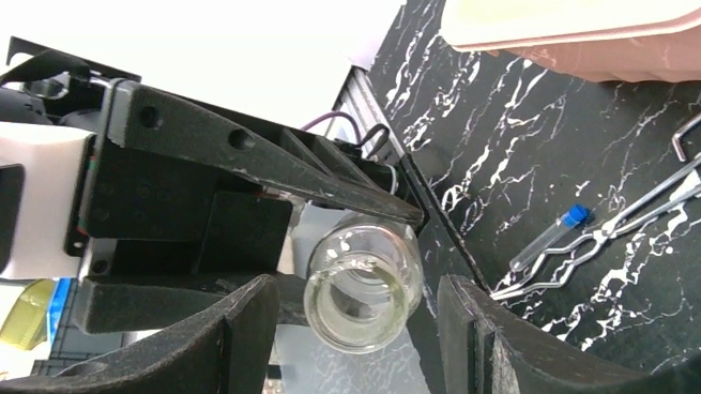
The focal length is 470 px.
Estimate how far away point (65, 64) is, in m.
0.277
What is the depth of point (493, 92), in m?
0.506
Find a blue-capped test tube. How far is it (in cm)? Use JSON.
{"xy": [573, 217], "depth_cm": 37.5}
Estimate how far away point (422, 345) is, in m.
0.525
